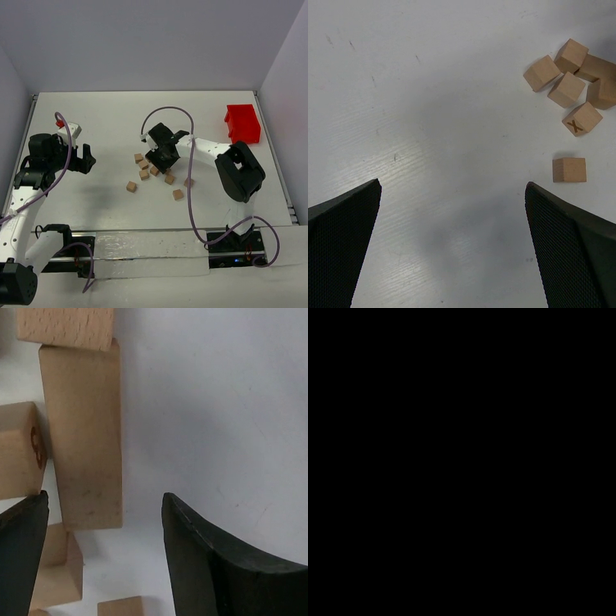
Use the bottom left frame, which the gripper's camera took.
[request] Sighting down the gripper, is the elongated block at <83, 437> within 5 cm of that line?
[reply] Yes
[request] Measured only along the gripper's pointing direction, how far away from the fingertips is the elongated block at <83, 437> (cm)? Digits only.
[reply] 1.0
